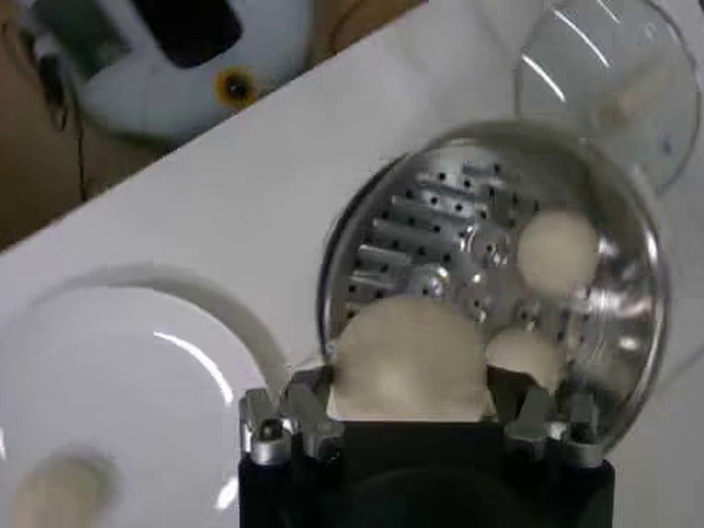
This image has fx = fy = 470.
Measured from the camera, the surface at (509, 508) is 12 cm away.
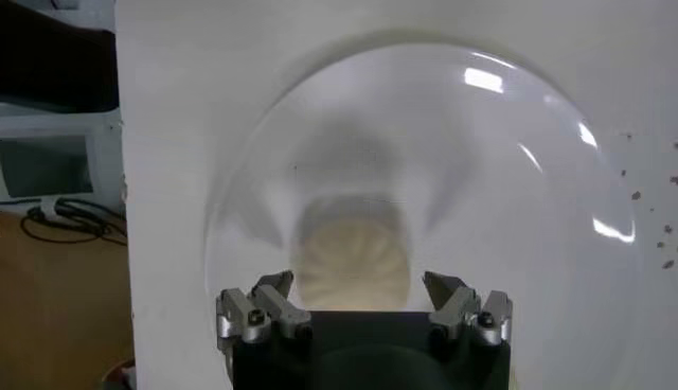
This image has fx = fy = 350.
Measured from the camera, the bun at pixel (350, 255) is 26 cm away.
